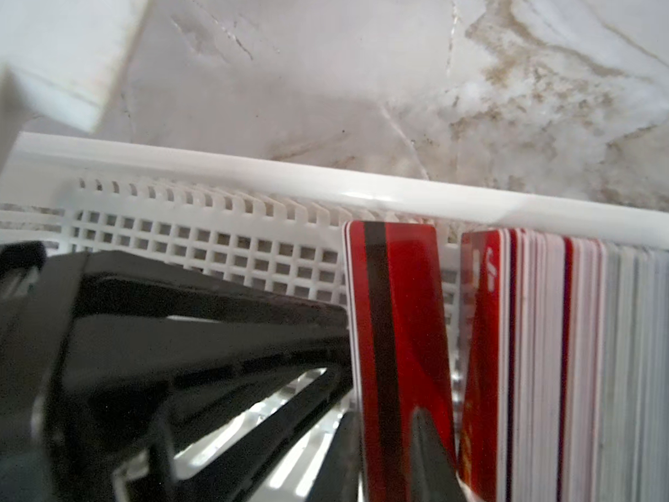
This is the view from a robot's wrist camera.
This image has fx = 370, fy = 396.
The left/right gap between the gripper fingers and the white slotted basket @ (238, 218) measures 0.064 m to the left.
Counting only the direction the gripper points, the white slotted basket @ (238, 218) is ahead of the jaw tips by 0.079 m.
